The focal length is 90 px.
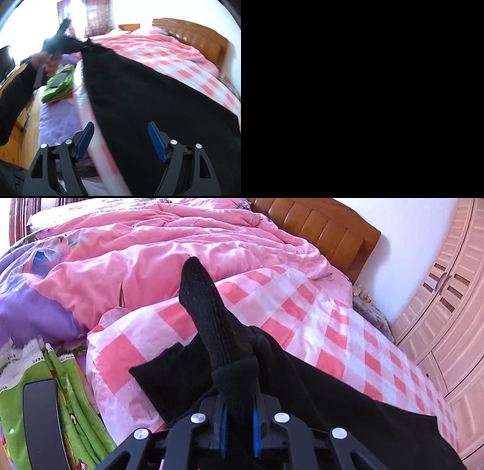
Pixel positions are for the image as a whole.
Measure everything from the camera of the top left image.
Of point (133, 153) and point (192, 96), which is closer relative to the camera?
point (133, 153)

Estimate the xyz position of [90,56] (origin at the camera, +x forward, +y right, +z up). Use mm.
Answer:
(286, -107, 151)

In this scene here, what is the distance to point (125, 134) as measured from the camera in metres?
0.150

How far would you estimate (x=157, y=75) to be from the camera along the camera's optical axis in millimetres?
251

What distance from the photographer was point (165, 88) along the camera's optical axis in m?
0.227

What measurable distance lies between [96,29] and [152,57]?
414.1 cm

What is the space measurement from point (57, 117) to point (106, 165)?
11.55 inches

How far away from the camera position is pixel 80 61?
411 mm

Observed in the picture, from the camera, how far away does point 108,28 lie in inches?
130.09

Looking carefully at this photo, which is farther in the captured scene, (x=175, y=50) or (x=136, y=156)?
(x=175, y=50)

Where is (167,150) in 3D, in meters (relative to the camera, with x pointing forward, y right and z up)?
(0.062, 0.039, -0.041)

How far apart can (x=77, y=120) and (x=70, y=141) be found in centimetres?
23.5

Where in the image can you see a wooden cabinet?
(19, 118)

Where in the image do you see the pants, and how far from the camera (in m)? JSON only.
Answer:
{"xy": [143, 105], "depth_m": 0.191}

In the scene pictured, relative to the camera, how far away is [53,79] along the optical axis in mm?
447

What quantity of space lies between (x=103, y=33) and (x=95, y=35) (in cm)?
37.1

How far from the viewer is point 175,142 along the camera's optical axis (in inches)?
2.58

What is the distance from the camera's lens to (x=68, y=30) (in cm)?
244.9

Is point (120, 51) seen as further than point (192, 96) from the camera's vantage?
Yes
